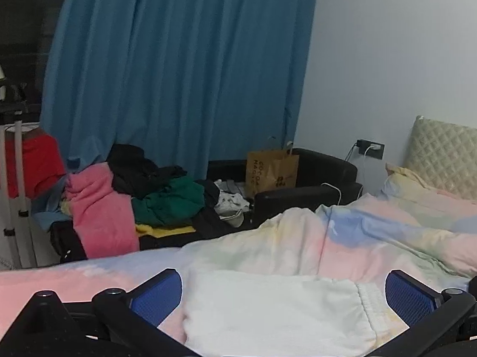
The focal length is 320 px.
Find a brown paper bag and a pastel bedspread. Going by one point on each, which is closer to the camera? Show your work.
Brown paper bag: pixel (273, 167), depth ≈ 168.1 cm
Pastel bedspread: pixel (324, 245), depth ≈ 95.0 cm
Comparison: 95.0 < 168.1
Closer: pastel bedspread
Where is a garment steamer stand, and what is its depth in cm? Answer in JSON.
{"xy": [19, 165], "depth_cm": 97.7}
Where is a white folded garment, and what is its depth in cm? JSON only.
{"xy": [273, 310], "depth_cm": 56.7}
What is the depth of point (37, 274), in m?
0.530
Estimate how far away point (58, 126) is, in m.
1.261
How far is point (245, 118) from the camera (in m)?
1.845
